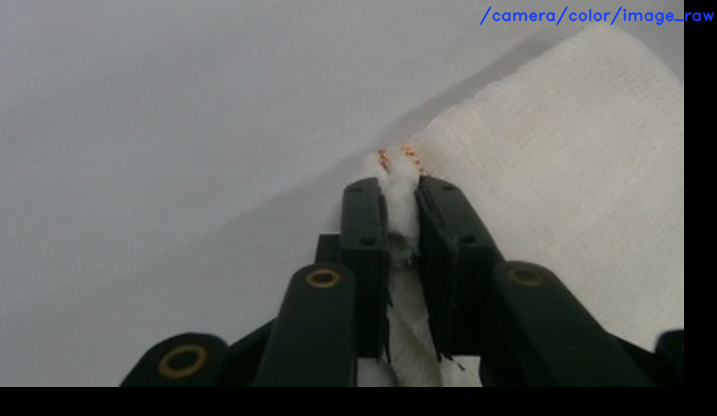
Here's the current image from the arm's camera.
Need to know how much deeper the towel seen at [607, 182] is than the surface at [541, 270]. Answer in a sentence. Taking the surface at [541, 270] as the reference, the towel seen at [607, 182] is farther away by 1.4 inches.
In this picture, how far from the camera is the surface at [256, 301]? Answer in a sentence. The image puts the surface at [256, 301] at a depth of 3.9 inches.
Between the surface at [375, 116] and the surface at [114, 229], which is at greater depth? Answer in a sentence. Between the surface at [375, 116] and the surface at [114, 229], the greater distance from the camera belongs to the surface at [375, 116].
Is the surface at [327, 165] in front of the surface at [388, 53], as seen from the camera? Yes.
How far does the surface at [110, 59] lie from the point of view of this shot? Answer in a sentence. Relative to the camera, the surface at [110, 59] sits at a depth of 4.7 inches.
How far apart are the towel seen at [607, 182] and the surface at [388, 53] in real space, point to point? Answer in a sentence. Going straight from the towel seen at [607, 182] to the surface at [388, 53] covers 3.1 inches.
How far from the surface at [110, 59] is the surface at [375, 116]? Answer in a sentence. The surface at [375, 116] and the surface at [110, 59] are 3.1 inches apart.
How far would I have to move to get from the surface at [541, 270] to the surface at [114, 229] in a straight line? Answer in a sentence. A string stretched from the surface at [541, 270] to the surface at [114, 229] would measure 3.7 inches.
